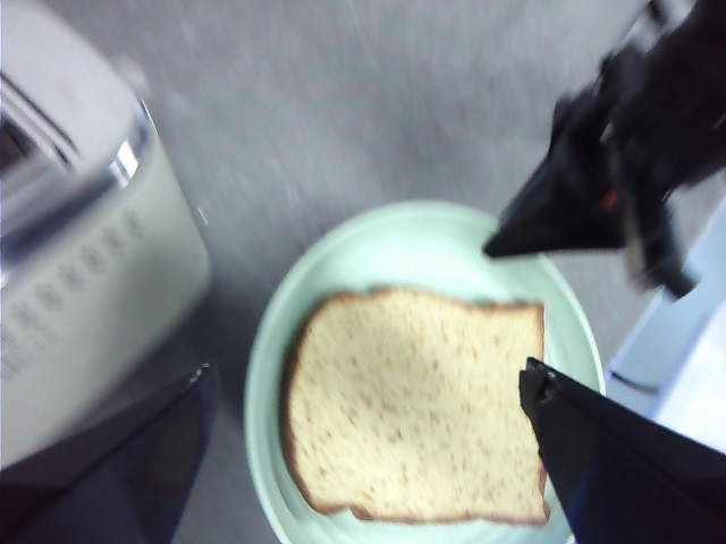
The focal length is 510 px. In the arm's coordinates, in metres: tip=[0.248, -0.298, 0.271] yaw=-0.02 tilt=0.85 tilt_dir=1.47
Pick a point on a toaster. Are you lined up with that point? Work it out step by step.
Toaster: at (104, 265)
Where the gripper would land if lowered vertically: (342, 485)
Gap right in the image ≈ -0.131 m
Gap up in the image ≈ 0.094 m
Image right, in the arm's axes = (cos(yaw), sin(yaw)) = (cos(-0.02), sin(-0.02)) = (1.000, -0.020)
Image up, in the arm's axes = (-sin(yaw), cos(yaw)) = (0.020, 1.000)
Move = gap right * image right + gap up * image up = -0.131 * (1.000, -0.020) + 0.094 * (0.020, 1.000) = (-0.129, 0.097) m
Target = tip + move = (0.248, -0.298) + (-0.129, 0.097) = (0.119, -0.201) m
Length of the move = sqrt((-0.129)^2 + 0.097^2) = 0.161 m
Lined up (within 0.02 m)? 0.161 >= 0.02, so no
